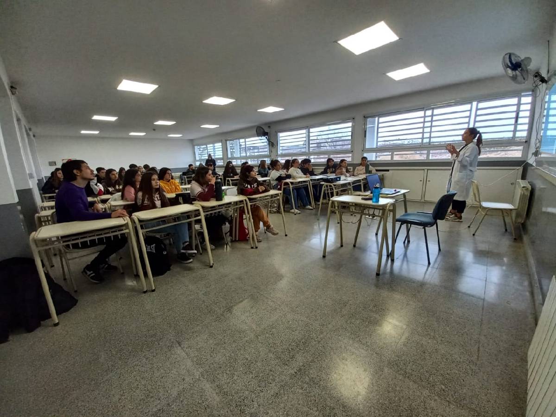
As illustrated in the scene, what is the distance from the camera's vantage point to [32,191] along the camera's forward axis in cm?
348

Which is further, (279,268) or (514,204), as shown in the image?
(514,204)

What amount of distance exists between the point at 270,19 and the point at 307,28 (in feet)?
1.56

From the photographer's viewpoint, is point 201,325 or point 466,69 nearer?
point 201,325

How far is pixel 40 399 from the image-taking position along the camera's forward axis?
1.17 meters

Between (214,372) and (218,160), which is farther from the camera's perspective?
(218,160)

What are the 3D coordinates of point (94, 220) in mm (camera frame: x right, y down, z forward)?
(-1636, 109, 1965)

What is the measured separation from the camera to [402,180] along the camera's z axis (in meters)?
5.96

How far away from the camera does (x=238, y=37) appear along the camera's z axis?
8.91ft

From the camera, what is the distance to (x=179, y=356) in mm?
1404

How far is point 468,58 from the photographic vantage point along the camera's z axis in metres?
3.53

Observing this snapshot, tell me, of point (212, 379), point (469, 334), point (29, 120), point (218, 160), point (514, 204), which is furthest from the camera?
point (218, 160)

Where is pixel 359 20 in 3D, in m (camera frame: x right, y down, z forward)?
(0.91, -2.10, 2.46)

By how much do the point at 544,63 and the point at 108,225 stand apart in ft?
20.7

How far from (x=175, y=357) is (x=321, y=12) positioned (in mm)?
3311

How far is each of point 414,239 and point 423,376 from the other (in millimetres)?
2348

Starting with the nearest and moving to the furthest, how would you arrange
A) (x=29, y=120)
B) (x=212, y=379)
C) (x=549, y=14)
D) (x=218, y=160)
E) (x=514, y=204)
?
1. (x=212, y=379)
2. (x=549, y=14)
3. (x=514, y=204)
4. (x=29, y=120)
5. (x=218, y=160)

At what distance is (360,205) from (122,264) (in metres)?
2.98

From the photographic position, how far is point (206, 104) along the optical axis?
5766mm

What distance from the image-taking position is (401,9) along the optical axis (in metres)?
2.29

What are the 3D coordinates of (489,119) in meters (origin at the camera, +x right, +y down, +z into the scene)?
(4.51, -1.89, 4.71)

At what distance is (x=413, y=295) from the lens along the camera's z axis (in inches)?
75.4

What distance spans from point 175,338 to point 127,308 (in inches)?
26.4
